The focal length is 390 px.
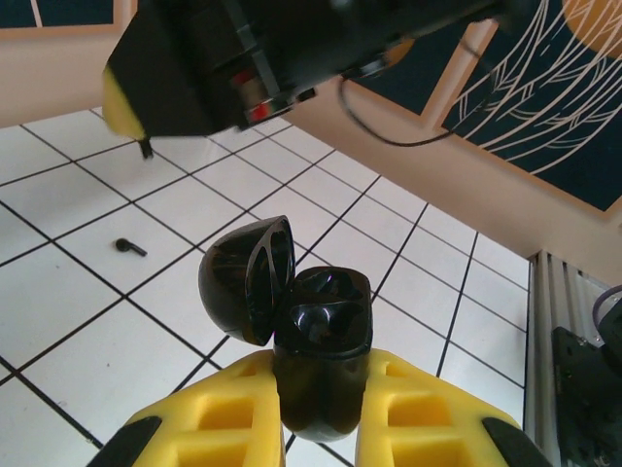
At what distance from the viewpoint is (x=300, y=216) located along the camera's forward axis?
545mm

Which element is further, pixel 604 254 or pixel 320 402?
pixel 604 254

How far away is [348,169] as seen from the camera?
695 millimetres

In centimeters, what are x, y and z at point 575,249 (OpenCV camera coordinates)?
(48.1, 2.5, 68.7)

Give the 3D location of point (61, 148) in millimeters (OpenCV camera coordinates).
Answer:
(-317, -112, 488)

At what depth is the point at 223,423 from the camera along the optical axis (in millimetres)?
67

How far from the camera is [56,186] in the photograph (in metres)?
0.438

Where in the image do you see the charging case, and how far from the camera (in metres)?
(323, 341), 0.077 metres

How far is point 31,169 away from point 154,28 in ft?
1.282

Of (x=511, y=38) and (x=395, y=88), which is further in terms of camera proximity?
(x=395, y=88)

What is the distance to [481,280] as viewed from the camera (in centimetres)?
57.2

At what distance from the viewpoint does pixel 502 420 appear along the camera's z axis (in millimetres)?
65

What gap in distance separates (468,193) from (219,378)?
0.733 m

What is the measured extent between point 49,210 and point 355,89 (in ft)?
1.811

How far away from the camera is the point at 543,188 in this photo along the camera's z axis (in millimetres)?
665

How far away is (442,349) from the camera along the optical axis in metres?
0.444

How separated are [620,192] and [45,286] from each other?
0.799 metres

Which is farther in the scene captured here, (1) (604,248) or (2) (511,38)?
(1) (604,248)
